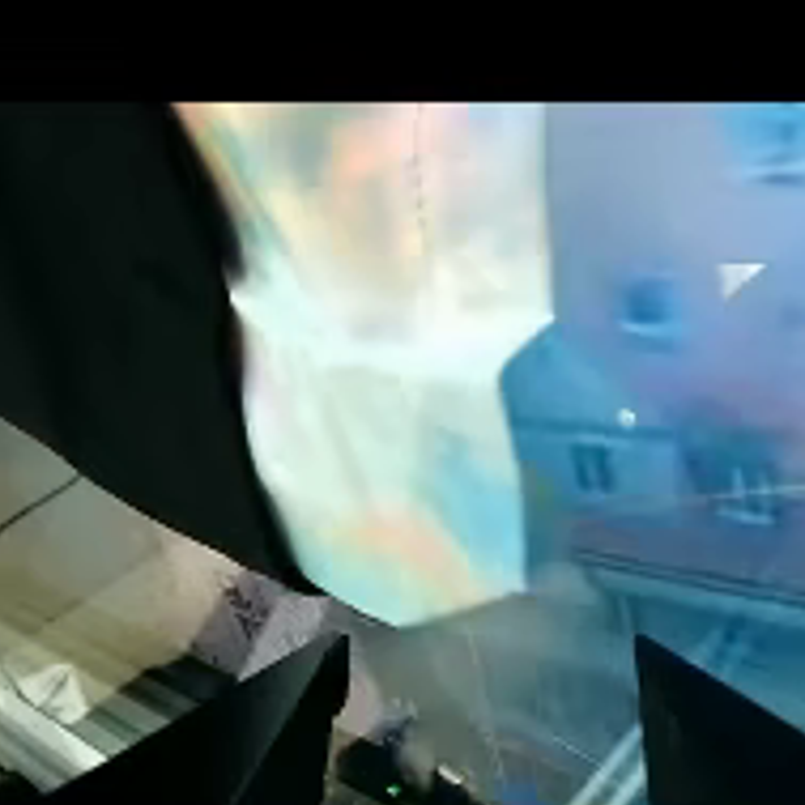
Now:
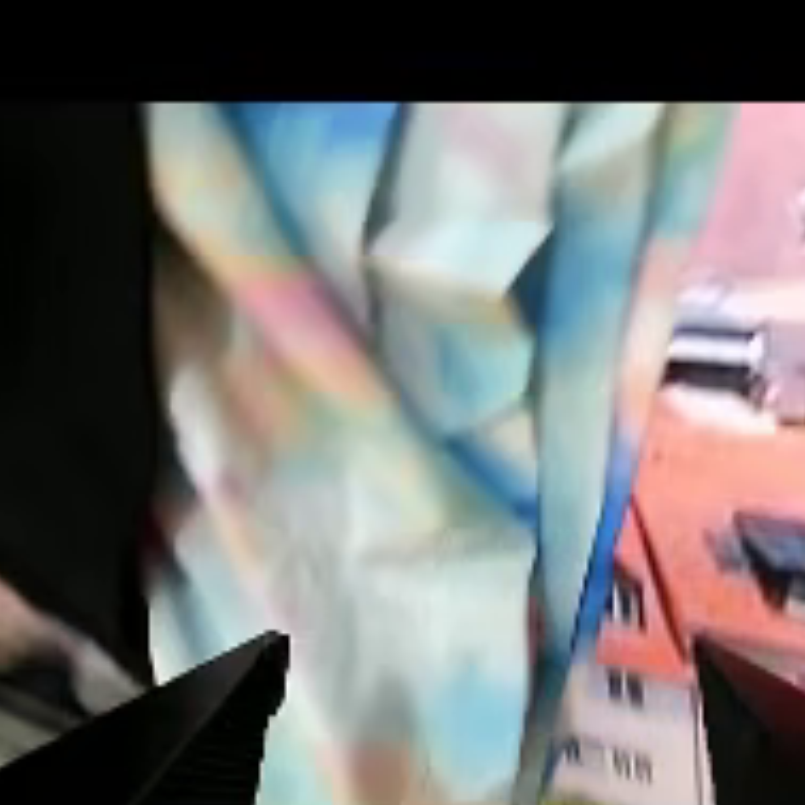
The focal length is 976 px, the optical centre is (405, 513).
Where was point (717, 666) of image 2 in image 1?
on the gripper
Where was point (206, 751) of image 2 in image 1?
on the gripper
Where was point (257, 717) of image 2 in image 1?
on the gripper
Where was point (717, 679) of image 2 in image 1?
on the gripper
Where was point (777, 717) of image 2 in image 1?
on the gripper
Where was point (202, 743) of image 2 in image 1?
on the gripper
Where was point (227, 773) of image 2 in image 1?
on the gripper
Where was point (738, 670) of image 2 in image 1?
on the gripper
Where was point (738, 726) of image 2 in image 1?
on the gripper
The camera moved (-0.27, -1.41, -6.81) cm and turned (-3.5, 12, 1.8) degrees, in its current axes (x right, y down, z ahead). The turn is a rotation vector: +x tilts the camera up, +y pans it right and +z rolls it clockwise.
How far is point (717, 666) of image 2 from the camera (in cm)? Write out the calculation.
In image 1: it moves with the camera, so can't triangulate
Depth ≈ 15.1 cm
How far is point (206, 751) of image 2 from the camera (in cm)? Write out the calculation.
In image 1: it moves with the camera, so can't triangulate
Depth ≈ 13.3 cm
